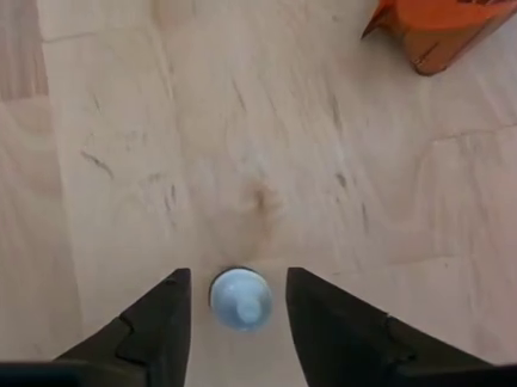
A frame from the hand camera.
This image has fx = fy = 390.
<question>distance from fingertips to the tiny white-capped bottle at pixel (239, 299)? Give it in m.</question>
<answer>Approximately 0.010 m.</answer>
